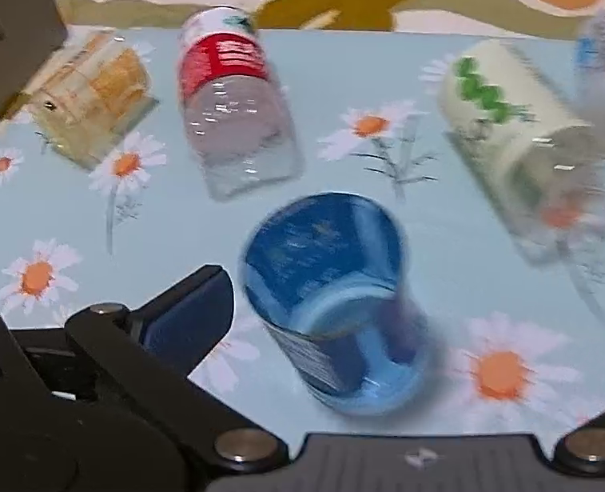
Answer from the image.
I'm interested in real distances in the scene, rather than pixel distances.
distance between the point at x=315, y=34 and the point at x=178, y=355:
37.7 cm
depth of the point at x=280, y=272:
25.4 cm
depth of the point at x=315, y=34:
44.3 cm
